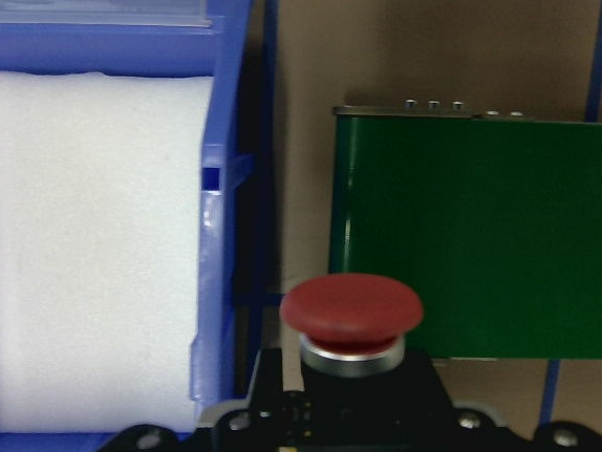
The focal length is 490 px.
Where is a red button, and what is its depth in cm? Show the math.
Position in the image: (348, 313)
Opposite edges: (280, 313), (423, 313)
Span in the image = 423 - 280 = 143 px
Actual span: about 4.3 cm
Distance from the camera = focal length * actual span / span in the image = 490 * 4.3 / 143 = 14.7 cm
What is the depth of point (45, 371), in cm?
34.8
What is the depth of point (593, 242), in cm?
30.2
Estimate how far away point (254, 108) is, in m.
0.354
